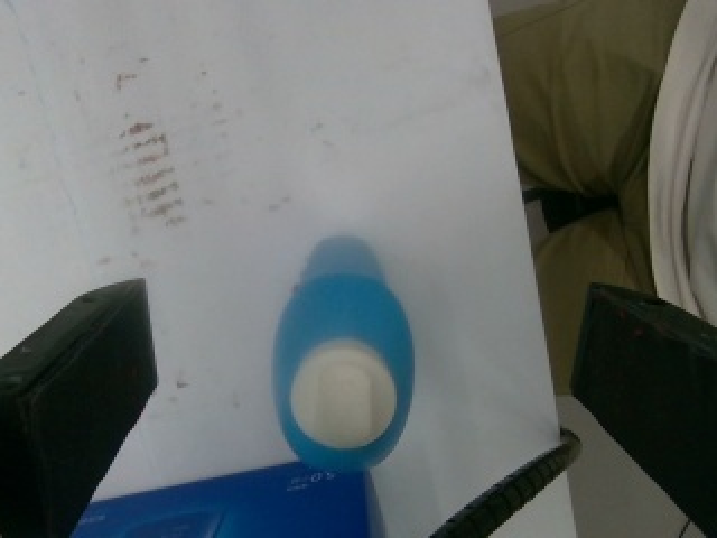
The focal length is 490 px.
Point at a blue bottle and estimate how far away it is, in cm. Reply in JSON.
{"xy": [343, 341], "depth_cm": 15.0}
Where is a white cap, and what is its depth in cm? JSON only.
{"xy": [343, 388], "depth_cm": 14.2}
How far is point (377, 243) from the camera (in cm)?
32.5
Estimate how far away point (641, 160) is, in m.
0.406
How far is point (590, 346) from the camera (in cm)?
9.1
